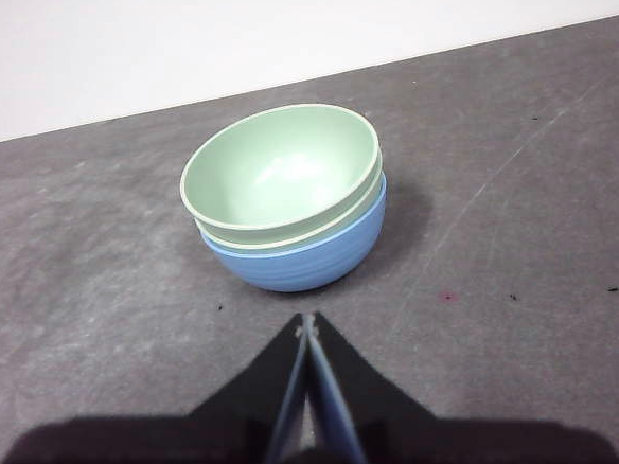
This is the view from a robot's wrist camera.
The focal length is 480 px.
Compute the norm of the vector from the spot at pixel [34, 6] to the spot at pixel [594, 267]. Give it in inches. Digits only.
32.3
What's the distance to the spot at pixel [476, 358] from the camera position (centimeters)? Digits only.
25.7
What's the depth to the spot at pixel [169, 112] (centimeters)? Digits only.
79.3
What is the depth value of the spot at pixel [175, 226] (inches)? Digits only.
18.4
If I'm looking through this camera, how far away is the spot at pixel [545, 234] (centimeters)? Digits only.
32.3
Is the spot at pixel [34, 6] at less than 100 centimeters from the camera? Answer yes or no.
Yes.
